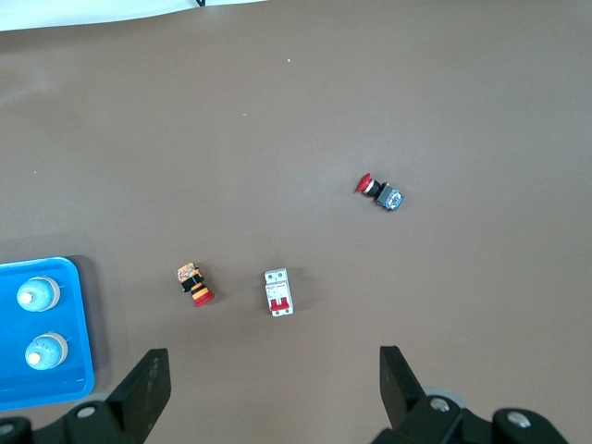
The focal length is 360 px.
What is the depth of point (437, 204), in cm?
65.1
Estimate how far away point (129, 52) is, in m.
0.654
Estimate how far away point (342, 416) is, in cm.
66.2
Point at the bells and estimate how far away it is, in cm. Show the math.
Pixel: (37, 293)
Edges: (38, 277), (38, 311)
Apparent size = 311 - 277 = 34 px
True size ≈ 6.1 cm
Distance = focal length · true size / apparent size = 360 · 6.1 / 34 = 64.6 cm
